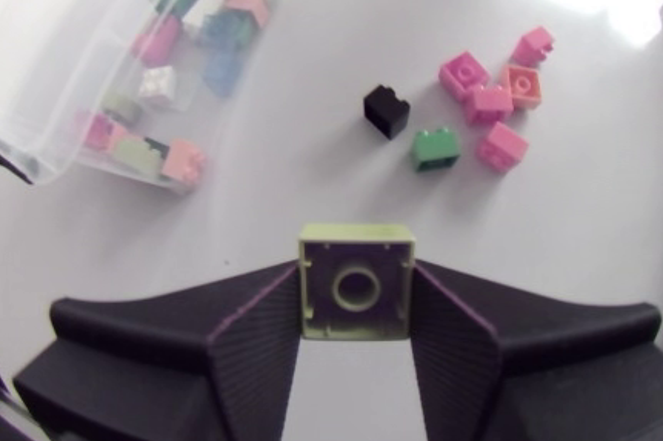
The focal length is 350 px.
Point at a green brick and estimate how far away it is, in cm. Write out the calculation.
Position in the image: (436, 143)
Opposite edges: (412, 152), (458, 145)
Span in the image = sqrt((458 - 412)^2 + (152 - 145)^2) = 47 px
Physical span ≈ 3.4 cm
Depth = focal length * physical span / span in the image = 350 * 3.4 / 47 = 25.3 cm
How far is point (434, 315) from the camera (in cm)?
7.2
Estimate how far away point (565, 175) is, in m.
0.265
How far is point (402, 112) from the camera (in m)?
0.253
